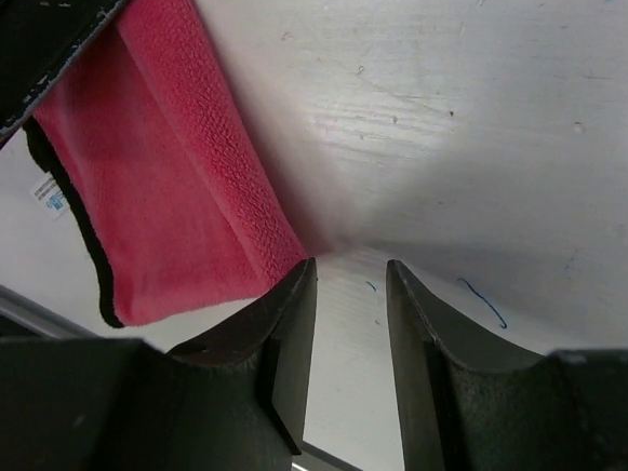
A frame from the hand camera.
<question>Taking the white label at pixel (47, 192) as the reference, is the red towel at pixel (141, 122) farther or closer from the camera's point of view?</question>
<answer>Closer.</answer>
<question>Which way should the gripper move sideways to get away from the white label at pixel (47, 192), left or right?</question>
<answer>Right.</answer>
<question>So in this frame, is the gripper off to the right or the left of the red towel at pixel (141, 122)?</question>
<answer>Right.</answer>
